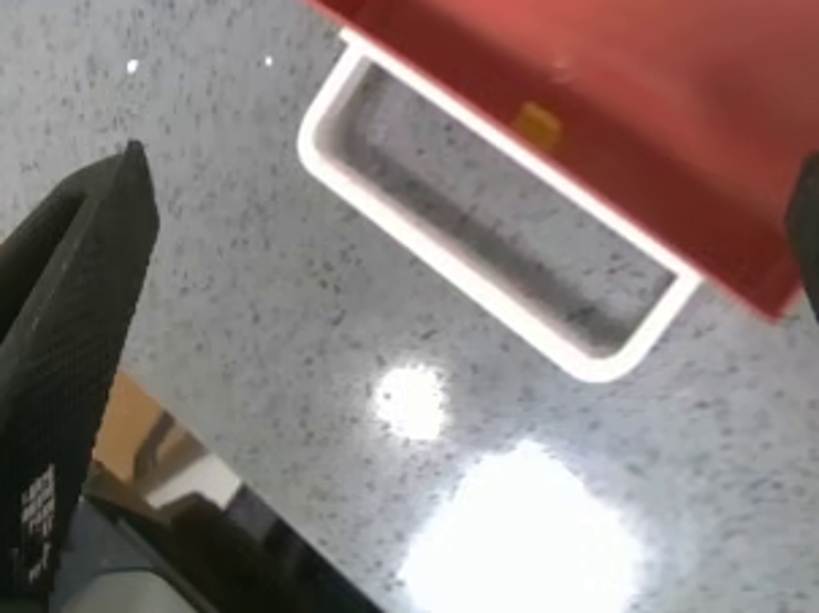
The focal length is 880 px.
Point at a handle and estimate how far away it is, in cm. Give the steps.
Position in the image: (467, 269)
Opposite edges: (317, 95), (657, 338)
Size in the image = √((657 - 317)² + (338 - 95)²) = 418 px
Physical size ≈ 14.9 cm
Depth = focal length · physical size / size in the image = 880 · 14.9 / 418 = 31.4 cm
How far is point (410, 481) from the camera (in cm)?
34.7
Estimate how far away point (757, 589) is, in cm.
30.7
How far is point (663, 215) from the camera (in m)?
0.317
